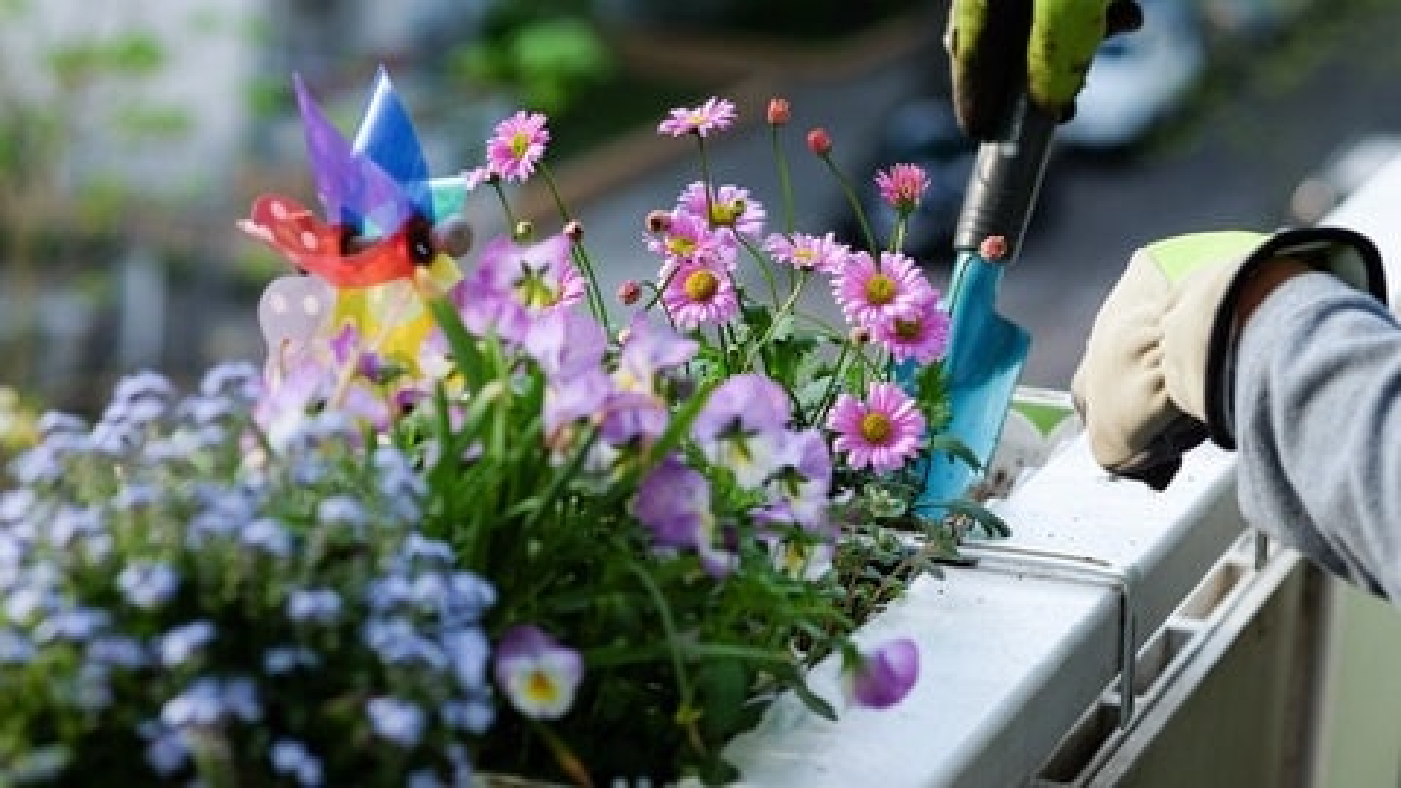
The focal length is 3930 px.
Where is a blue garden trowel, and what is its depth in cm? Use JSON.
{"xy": [979, 299], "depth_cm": 206.3}
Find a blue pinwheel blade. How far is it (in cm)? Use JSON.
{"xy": [348, 176], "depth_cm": 174.7}
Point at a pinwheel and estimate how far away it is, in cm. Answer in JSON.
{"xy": [360, 234], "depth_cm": 174.8}
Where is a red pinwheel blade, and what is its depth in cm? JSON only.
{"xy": [325, 246], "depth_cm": 174.1}
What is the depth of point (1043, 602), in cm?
190.9
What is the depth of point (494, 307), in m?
1.681
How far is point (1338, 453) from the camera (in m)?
1.599
